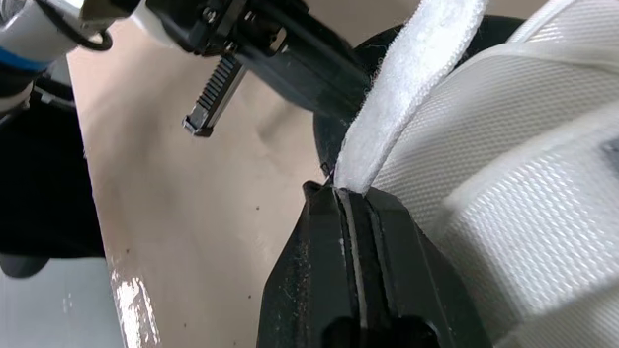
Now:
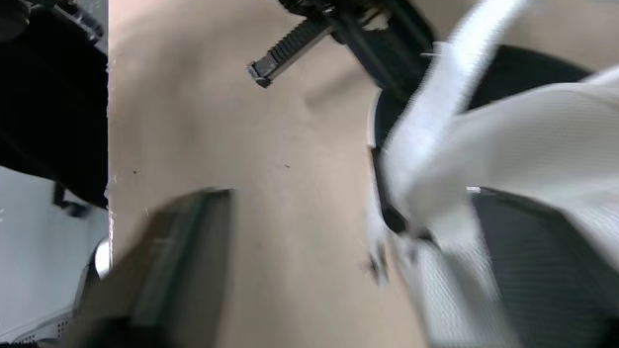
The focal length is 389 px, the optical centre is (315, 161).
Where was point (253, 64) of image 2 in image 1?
[187, 118]
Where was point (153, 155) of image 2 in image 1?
[140, 229]
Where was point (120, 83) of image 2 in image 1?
[98, 166]
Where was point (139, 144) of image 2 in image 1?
[126, 222]
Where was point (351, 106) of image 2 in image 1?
[302, 127]
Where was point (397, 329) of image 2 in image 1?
out of view
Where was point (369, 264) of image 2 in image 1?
hidden
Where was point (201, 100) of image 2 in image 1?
[168, 162]
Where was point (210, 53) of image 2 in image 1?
[166, 113]
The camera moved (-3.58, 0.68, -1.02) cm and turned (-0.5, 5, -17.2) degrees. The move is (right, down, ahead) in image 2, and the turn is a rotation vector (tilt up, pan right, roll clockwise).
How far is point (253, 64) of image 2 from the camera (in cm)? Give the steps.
Same point in image 1: (187, 118)
Lens distortion: small
Without the rotation = (187, 118) rotated by (0.5, -5, 17.2) degrees = (168, 71)
Parallax in x = 168 - 253 = -85 px
Pixels from centre = 168 - 315 = -147 px
Depth = (focal length * move right - pixels from centre * move ahead) / parallax = (389 * (-3.58) - (-147) * (-1.02)) / (-85) = (-1392.62 - 149.94) / (-85) = -1542.56 / (-85) = 18.1 cm
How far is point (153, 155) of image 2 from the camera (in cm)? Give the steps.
Same point in image 1: (140, 229)
Lens distortion: small
Without the rotation = (140, 229) rotated by (0.5, -5, 17.2) degrees = (85, 166)
Parallax in x = 85 - 153 = -68 px
Pixels from centre = 85 - 315 = -230 px
Depth = (focal length * move right - pixels from centre * move ahead) / parallax = (389 * (-3.58) - (-230) * (-1.02)) / (-68) = (-1392.62 - 234.6) / (-68) = -1627.22 / (-68) = 23.9 cm
